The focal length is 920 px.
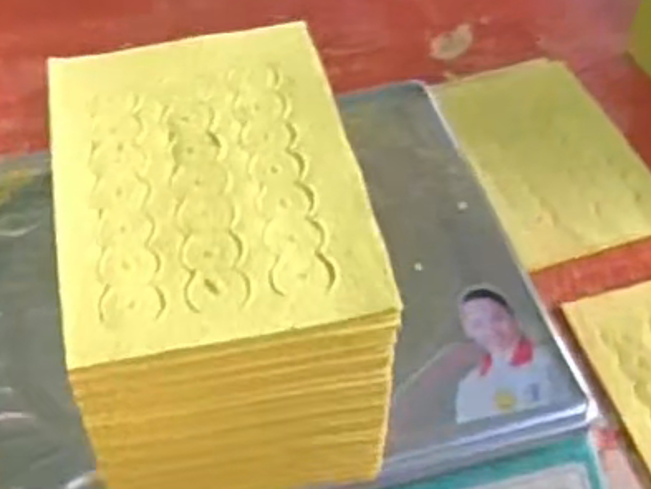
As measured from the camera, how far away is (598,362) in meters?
0.558

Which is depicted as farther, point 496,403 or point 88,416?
point 496,403

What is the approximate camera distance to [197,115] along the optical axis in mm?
387

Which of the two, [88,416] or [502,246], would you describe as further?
[502,246]

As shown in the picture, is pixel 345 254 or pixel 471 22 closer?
pixel 345 254

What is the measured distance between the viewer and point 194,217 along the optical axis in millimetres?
354

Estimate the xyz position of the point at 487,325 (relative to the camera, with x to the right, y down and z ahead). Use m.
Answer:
(0.078, 0.038, 0.456)

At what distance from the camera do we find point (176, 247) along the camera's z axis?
345 millimetres

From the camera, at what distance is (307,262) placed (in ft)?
1.119

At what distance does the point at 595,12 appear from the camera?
75.4cm

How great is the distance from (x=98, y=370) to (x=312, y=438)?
0.101m

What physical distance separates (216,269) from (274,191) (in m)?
0.043

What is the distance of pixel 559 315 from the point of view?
57.6 centimetres

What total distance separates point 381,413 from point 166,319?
99 mm

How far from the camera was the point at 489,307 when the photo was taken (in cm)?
46.1

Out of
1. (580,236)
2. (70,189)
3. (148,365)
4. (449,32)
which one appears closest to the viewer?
(148,365)

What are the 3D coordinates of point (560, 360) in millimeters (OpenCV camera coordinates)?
(109, 53, 446)

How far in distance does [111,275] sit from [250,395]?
0.230 feet

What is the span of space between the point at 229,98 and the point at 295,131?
35 mm

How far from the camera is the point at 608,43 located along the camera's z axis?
2.383 feet

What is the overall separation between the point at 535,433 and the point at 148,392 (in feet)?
0.615

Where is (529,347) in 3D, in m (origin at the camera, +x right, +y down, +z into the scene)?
(0.096, 0.048, 0.449)

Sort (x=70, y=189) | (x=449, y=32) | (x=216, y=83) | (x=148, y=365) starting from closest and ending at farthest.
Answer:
1. (x=148, y=365)
2. (x=70, y=189)
3. (x=216, y=83)
4. (x=449, y=32)
